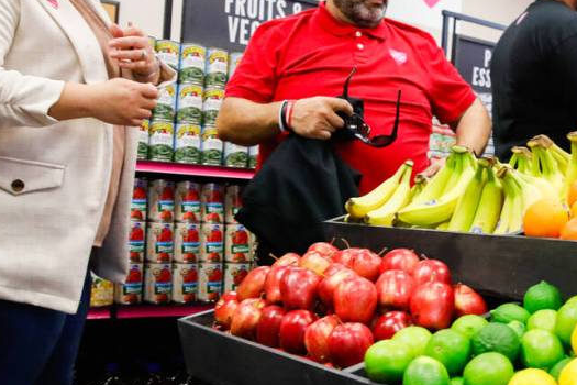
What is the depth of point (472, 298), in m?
1.36
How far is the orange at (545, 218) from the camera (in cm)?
143.7
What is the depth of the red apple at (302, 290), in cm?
140.5
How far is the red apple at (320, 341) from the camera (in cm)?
125.5
